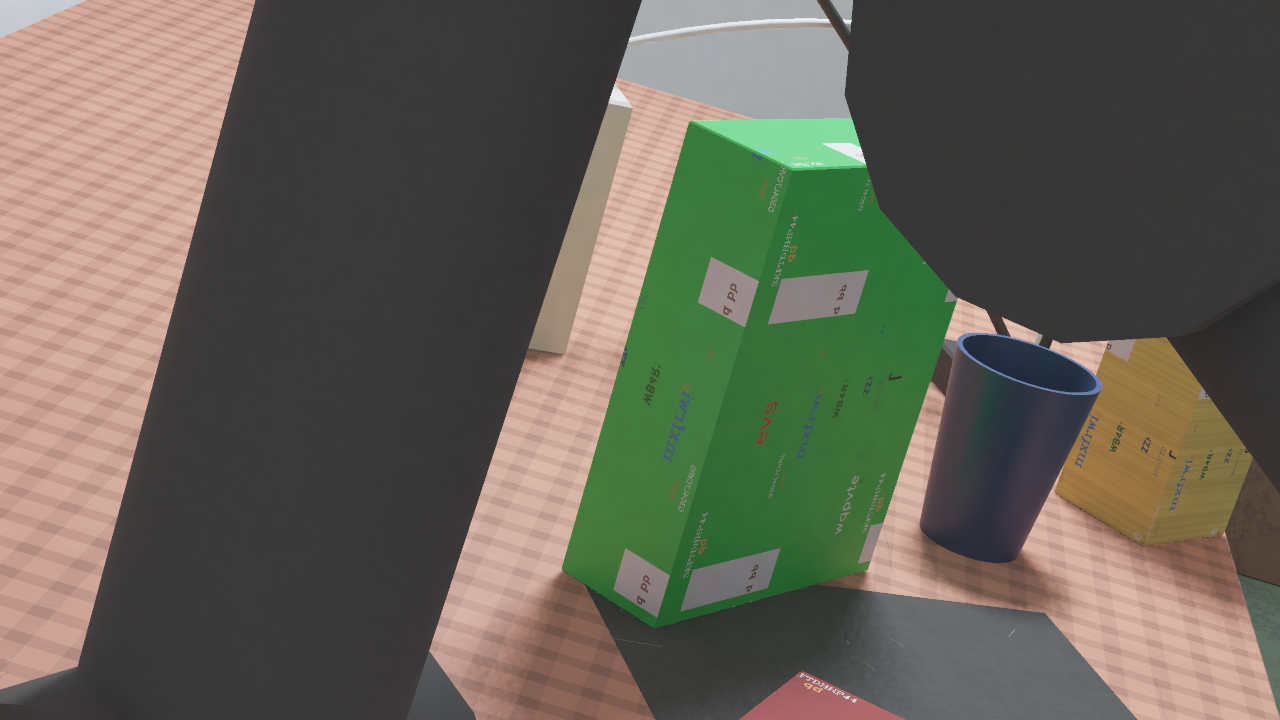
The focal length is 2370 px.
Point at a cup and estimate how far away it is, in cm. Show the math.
Position in the image: (1002, 443)
Endpoints: (939, 430), (1060, 470)
Span in pixels = √((1060 - 939)² + (470 - 430)²) = 127 px
True span ≈ 6.4 cm
Depth = focal length × true span / span in pixels = 2370 × 6.4 / 127 = 119.4 cm
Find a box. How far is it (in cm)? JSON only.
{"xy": [759, 378], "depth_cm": 100.9}
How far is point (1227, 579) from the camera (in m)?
1.283
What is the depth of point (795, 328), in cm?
101.4
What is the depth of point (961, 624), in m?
1.127
